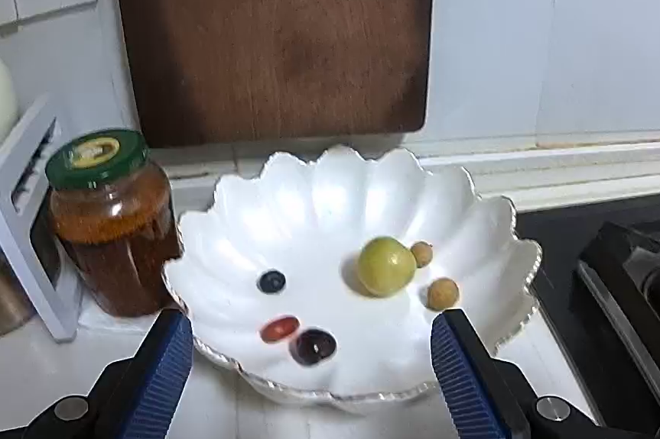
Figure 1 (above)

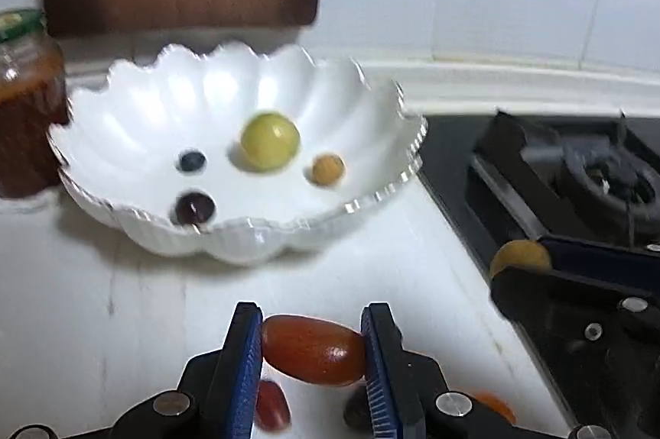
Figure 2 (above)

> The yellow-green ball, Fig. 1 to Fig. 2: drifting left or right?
Left.
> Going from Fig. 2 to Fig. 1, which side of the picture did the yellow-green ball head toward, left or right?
Right.
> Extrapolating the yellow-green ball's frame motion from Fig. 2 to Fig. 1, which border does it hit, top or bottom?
Bottom.
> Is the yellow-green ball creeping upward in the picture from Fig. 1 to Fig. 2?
Yes.
